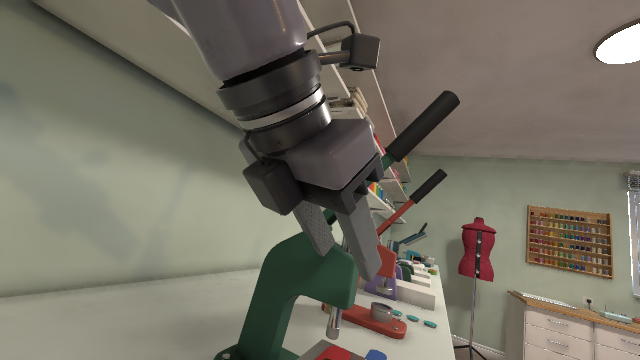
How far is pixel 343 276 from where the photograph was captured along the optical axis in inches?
11.32

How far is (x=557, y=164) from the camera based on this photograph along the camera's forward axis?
2875mm

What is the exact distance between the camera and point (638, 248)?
2.45m

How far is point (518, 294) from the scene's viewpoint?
256.2cm

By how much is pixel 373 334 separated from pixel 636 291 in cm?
370.0

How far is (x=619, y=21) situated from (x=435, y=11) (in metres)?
0.92

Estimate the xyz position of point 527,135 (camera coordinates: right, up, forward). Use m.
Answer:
(2.178, 0.467, 2.479)

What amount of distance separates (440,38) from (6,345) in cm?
204.8

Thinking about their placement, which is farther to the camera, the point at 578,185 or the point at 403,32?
the point at 578,185

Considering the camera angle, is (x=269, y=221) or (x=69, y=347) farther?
(x=269, y=221)

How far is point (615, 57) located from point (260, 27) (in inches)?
87.21

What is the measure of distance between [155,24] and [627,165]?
429.8cm

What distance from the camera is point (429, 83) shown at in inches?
78.31

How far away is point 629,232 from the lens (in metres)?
2.48

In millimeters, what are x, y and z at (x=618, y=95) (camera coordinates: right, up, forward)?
(2171, 615, 1718)

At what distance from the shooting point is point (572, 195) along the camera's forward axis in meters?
2.75

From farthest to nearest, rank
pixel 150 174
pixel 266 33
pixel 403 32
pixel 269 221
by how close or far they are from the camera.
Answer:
pixel 403 32
pixel 269 221
pixel 150 174
pixel 266 33

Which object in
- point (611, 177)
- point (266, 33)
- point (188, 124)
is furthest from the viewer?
point (611, 177)

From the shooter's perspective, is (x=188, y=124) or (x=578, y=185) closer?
(x=188, y=124)

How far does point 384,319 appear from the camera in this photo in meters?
0.55

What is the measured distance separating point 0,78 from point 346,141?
1.832 ft

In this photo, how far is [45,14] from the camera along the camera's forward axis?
0.39m

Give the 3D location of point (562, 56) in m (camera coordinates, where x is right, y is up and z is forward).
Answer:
(1.538, 0.783, 1.498)
